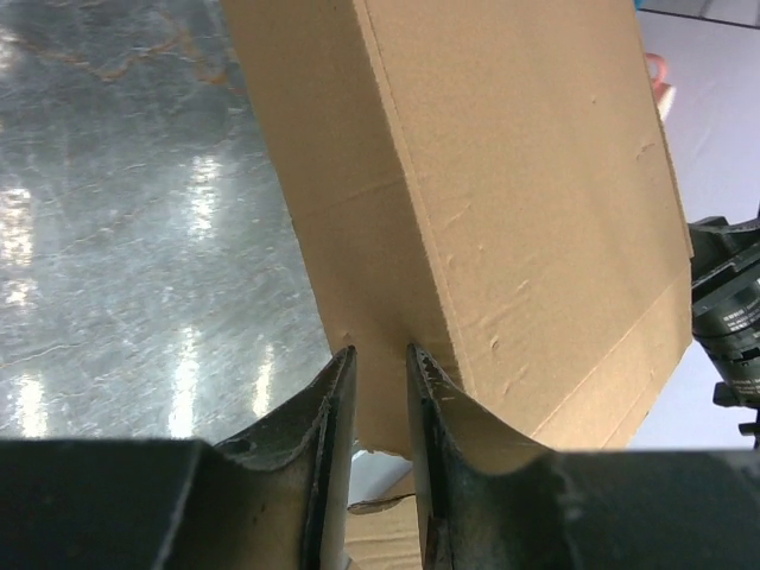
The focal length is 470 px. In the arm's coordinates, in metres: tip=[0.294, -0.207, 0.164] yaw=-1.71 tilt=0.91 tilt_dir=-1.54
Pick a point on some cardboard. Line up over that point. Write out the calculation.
Cardboard: pixel (468, 151)
Where the gripper would land: (381, 344)
Gap right in the image ≈ 0.057 m
Gap up in the image ≈ 0.042 m
Image right, in the arm's axes = (cos(yaw), sin(yaw)) = (cos(-1.71), sin(-1.71)) = (-0.139, -0.990)
Image up, in the arm's axes = (-sin(yaw), cos(yaw)) = (0.990, -0.139)
Move = gap right × image right + gap up × image up = 0.057 × (-0.139, -0.990) + 0.042 × (0.990, -0.139) = (0.034, -0.062) m
New position = tip + move = (0.294, -0.207) + (0.034, -0.062) = (0.328, -0.269) m
Length of the move = √(0.034² + (-0.062)²) = 0.071 m
Lined up already (within 0.02 m)? 0.071 ≥ 0.02, so no
